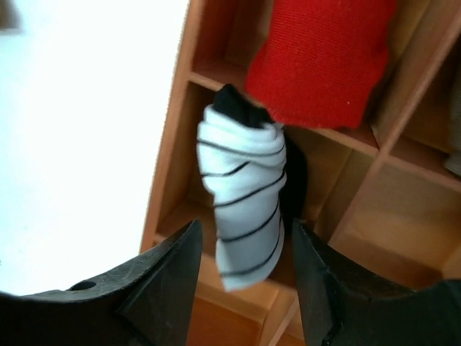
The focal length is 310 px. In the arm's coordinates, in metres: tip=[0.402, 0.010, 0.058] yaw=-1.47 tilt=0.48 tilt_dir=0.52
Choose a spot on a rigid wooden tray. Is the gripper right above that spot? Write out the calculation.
Rigid wooden tray: pixel (175, 135)
Going straight down, the gripper lands at: (245, 227)
Gap right in the picture ≈ -0.031 m
Gap up in the picture ≈ 0.044 m
Picture right, in the arm's axes = (cos(yaw), sin(yaw)) = (cos(-1.47), sin(-1.47)) = (0.101, -0.995)
Picture up, in the arm's axes = (-sin(yaw), cos(yaw)) = (0.995, 0.101)
Move = gap right × picture right + gap up × picture up = -0.031 × (0.101, -0.995) + 0.044 × (0.995, 0.101) = (0.041, 0.035) m
Target = tip + move = (0.402, 0.010) + (0.041, 0.035) = (0.443, 0.045) m
Distance to move = √(0.041² + 0.035²) = 0.054 m
Lined up (within 0.02 m)? 0.054 ≥ 0.02, so no
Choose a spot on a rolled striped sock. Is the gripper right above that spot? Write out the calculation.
Rolled striped sock: pixel (244, 200)
Going straight down, the gripper lands at: (245, 227)
Gap right in the picture ≈ 0.000 m
Gap up in the picture ≈ 0.016 m
Picture right, in the arm's axes = (cos(yaw), sin(yaw)) = (cos(-1.47), sin(-1.47)) = (0.101, -0.995)
Picture up, in the arm's axes = (-sin(yaw), cos(yaw)) = (0.995, 0.101)
Move = gap right × picture right + gap up × picture up = 0.000 × (0.101, -0.995) + 0.016 × (0.995, 0.101) = (0.016, 0.002) m
Target = tip + move = (0.402, 0.010) + (0.016, 0.002) = (0.418, 0.012) m
Distance to move = √(0.016² + 0.002²) = 0.016 m
Lined up (within 0.02 m)? 0.016 < 0.02, so yes
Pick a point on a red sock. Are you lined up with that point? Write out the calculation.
Red sock: pixel (322, 56)
Going straight down, the gripper lands at: (245, 227)
Gap right in the picture ≈ 0.030 m
Gap up in the picture ≈ 0.076 m
Picture right, in the arm's axes = (cos(yaw), sin(yaw)) = (cos(-1.47), sin(-1.47)) = (0.101, -0.995)
Picture up, in the arm's axes = (-sin(yaw), cos(yaw)) = (0.995, 0.101)
Move = gap right × picture right + gap up × picture up = 0.030 × (0.101, -0.995) + 0.076 × (0.995, 0.101) = (0.079, -0.022) m
Target = tip + move = (0.402, 0.010) + (0.079, -0.022) = (0.481, -0.012) m
Distance to move = √(0.079² + (-0.022)²) = 0.082 m
Lined up (within 0.02 m)? 0.082 ≥ 0.02, so no
